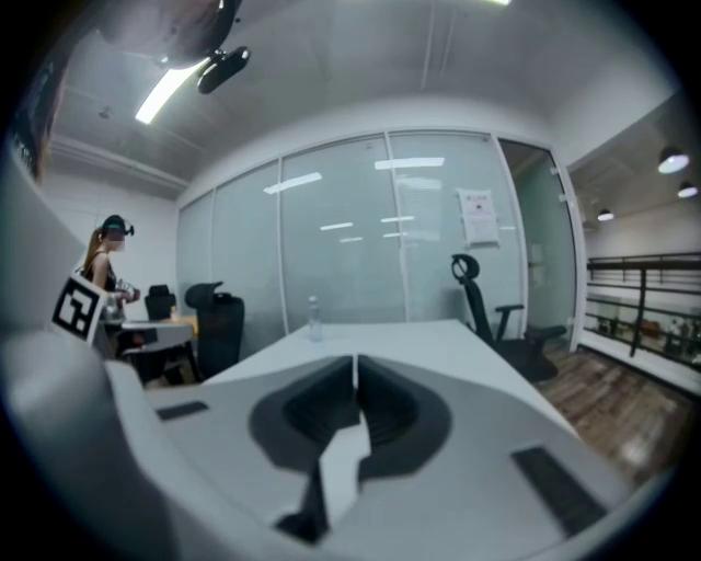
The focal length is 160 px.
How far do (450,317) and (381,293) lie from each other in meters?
0.59

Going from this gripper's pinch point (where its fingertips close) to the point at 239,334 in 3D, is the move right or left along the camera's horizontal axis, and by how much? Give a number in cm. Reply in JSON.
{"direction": "left", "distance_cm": 57.6}

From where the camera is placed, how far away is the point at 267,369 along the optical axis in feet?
1.73

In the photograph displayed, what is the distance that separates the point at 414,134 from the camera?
3.890 ft

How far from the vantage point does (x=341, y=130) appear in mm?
1318

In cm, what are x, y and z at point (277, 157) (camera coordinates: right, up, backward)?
(-83.2, 128.2, -142.7)

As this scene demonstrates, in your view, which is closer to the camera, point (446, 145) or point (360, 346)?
point (360, 346)

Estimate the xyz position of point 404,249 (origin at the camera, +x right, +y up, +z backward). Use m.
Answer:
(0.383, 0.219, -1.243)

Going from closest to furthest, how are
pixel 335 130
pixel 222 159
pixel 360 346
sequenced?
pixel 360 346 → pixel 335 130 → pixel 222 159

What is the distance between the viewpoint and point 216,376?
0.44 m

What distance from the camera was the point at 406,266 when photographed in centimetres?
124.5

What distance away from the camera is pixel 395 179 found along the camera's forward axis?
1.24 meters

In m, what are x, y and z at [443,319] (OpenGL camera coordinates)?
(0.699, -0.337, -1.203)

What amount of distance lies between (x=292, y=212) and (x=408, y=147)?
3.950 feet

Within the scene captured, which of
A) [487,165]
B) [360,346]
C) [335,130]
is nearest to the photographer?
[360,346]

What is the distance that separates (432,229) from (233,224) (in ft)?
6.65

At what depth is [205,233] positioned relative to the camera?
167.5 cm

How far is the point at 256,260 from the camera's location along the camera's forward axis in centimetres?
150.4

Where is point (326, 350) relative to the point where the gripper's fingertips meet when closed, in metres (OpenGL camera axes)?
(-0.123, -0.277, -0.595)

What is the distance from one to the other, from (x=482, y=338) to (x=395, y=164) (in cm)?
143.2

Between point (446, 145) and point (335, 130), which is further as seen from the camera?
point (335, 130)

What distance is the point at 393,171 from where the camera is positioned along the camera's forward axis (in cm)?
123.5

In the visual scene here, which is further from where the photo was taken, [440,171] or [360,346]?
[440,171]

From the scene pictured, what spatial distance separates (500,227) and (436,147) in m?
0.89

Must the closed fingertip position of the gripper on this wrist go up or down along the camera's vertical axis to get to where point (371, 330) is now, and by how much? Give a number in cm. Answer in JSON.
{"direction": "down", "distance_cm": 25.4}

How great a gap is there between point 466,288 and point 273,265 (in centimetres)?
164.9

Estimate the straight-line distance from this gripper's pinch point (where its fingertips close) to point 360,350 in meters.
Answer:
0.64
